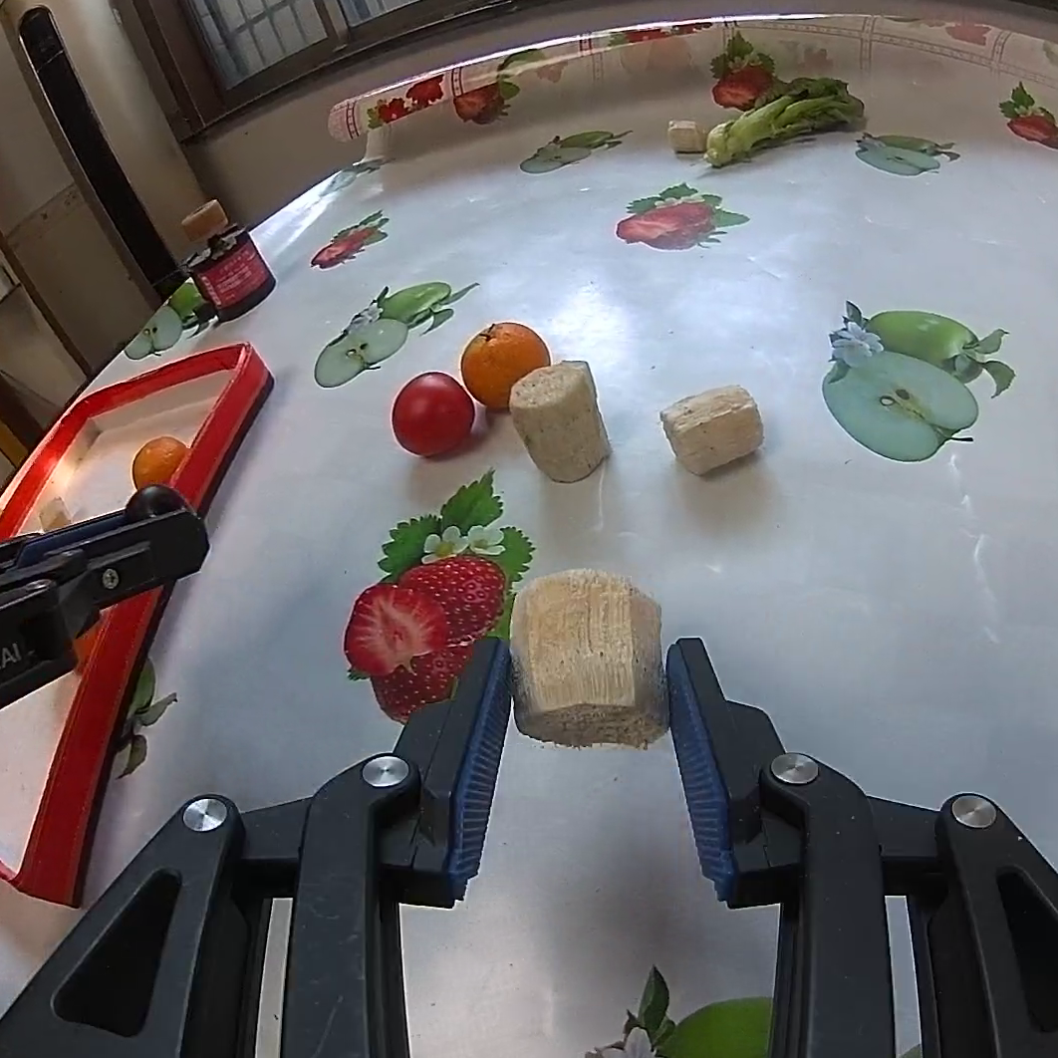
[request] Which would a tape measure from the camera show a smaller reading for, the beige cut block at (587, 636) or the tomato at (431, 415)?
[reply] The beige cut block.
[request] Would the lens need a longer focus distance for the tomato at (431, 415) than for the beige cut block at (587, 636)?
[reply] Yes.
